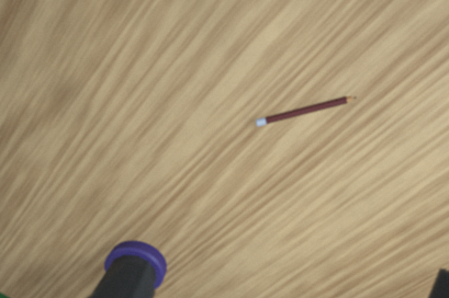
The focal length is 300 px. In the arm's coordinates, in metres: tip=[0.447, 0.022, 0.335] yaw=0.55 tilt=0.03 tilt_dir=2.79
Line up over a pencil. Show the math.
Pencil: pixel (304, 110)
Going straight down, the gripper lands at: (270, 88)
Error right in the picture ≈ 0.039 m
Error up in the picture ≈ -0.023 m
Picture right, in the arm's axes = (cos(yaw), sin(yaw)) = (cos(0.55), sin(0.55)) = (0.853, 0.523)
Picture up, in the arm's axes = (-sin(yaw), cos(yaw)) = (-0.523, 0.853)
Move = error right × picture right + error up × picture up = 0.039 × (0.853, 0.523) + (-0.023) × (-0.523, 0.853) = (0.045, 0.001) m
Goal = tip + move = (0.447, 0.022) + (0.045, 0.001) = (0.492, 0.023) m
Distance to move = √(0.045² + 0.001²) = 0.045 m
Lined up already (within 0.02 m)? 0.045 ≥ 0.02, so no
